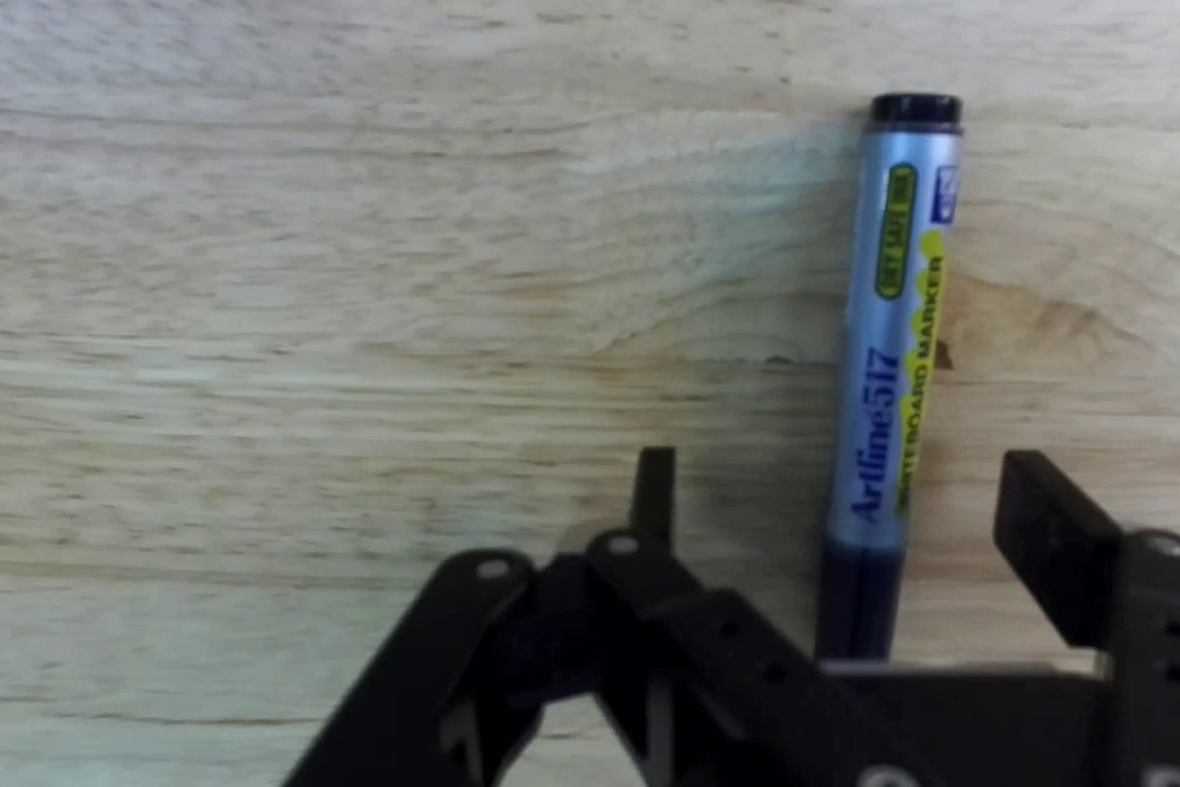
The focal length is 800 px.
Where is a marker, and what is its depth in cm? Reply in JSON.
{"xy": [908, 181], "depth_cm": 14.5}
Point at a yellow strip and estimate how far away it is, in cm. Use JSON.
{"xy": [933, 242], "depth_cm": 14.8}
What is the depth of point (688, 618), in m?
0.096
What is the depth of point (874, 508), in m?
0.161
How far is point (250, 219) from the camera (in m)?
0.165
